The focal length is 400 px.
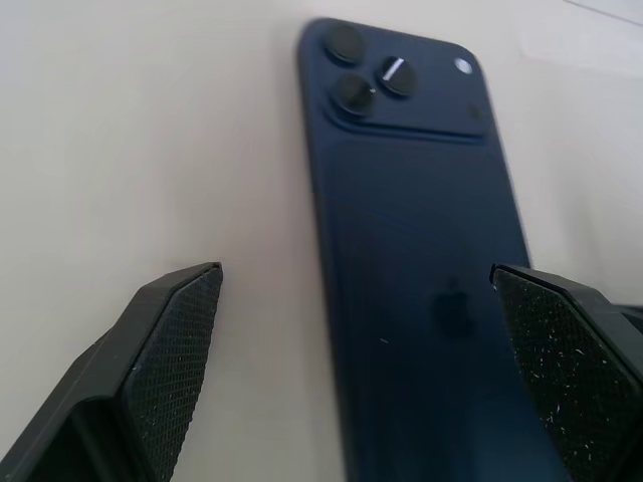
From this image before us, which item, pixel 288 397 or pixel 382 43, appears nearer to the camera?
pixel 288 397

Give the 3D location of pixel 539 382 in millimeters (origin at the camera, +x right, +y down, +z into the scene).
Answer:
(44, 28, 79)

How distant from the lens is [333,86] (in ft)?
0.405

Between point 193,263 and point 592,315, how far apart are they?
8.5 cm

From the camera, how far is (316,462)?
9.3cm

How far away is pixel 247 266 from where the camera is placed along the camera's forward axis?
0.104 meters

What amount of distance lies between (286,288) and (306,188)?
3.1 centimetres

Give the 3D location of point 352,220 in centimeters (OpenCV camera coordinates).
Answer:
(0.8, -0.6, 11.4)

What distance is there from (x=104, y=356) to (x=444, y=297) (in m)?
0.087

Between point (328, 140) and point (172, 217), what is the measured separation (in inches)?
1.98

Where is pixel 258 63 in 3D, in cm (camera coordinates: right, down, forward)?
(-2.0, -5.5, 12.3)

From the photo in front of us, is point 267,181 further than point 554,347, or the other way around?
point 267,181

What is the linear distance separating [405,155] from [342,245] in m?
0.040

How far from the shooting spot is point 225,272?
10.1 centimetres

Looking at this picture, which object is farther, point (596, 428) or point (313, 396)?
point (313, 396)

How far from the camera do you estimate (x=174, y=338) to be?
2.78 inches

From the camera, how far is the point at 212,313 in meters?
0.089

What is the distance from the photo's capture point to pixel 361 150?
0.122 metres

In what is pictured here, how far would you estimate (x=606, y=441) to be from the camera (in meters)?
0.061

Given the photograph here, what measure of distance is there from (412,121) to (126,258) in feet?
0.318

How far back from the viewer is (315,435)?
0.312 feet

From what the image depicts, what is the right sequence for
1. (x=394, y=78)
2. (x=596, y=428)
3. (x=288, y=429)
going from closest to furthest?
(x=596, y=428) < (x=288, y=429) < (x=394, y=78)

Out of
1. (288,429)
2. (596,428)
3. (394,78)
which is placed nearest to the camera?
(596,428)
